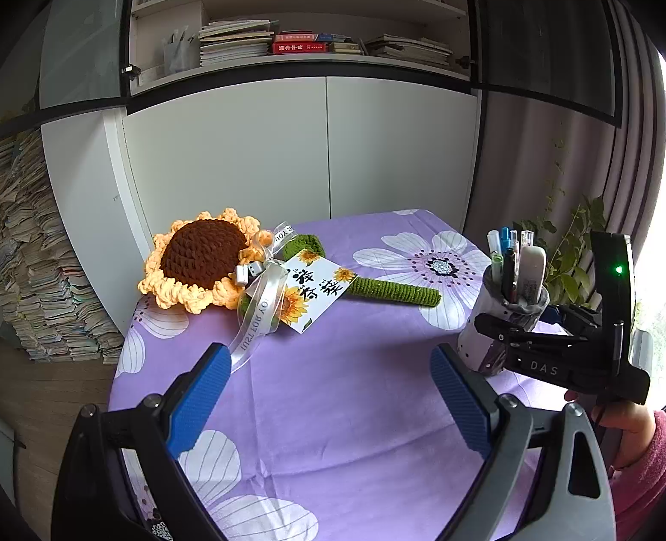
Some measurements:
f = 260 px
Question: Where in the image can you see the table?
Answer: (353, 421)

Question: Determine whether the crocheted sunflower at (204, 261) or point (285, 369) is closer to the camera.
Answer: point (285, 369)

